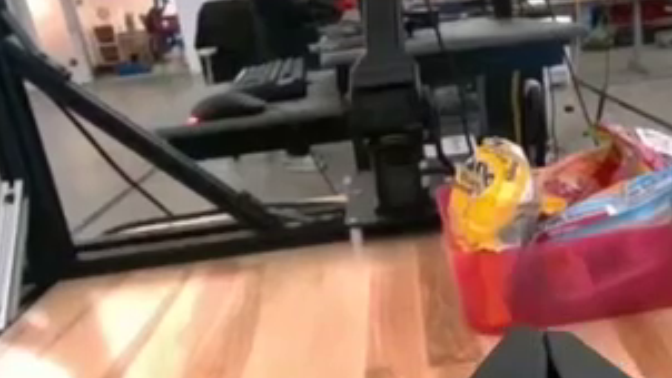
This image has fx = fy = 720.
[request] Let me know whether pixel 257,241 is farther from the camera than 500 mm.
[reply] yes
[request] Estimate the camera's range to pixel 5,296. Measure in mm. Tell me briefly.
[reply] Measured from the camera, pixel 5,296 is 716 mm away.
[request] What's nearer the camera in this picture, pixel 479,236 or pixel 279,110? Answer in a sentence.
[reply] Between pixel 479,236 and pixel 279,110, the one that comes first in depth is pixel 479,236.
[request] what's the real distance pixel 257,241 to pixel 479,236
Measure in mm. Answer in a sentence.
[reply] The actual distance between pixel 257,241 and pixel 479,236 is close to 341 mm.
[request] Pixel 70,21 is how far from the camera? Measure in mm. Tell me briefly.
[reply] The picture puts pixel 70,21 at a depth of 5001 mm.
